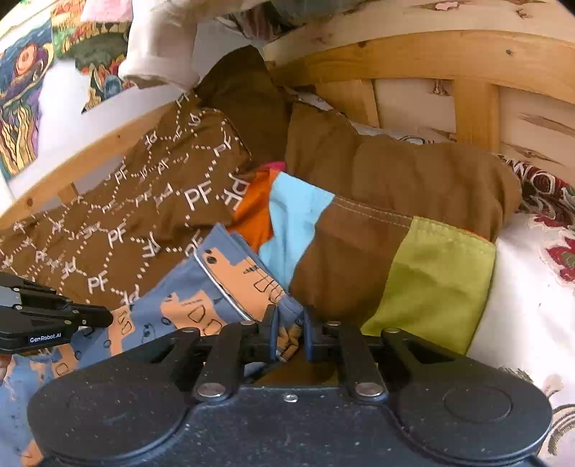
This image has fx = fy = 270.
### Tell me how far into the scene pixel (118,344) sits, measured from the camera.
20 cm.

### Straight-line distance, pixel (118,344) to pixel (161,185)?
23 cm.

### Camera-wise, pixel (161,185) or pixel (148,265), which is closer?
Pixel (148,265).

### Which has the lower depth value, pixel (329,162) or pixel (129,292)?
Pixel (329,162).

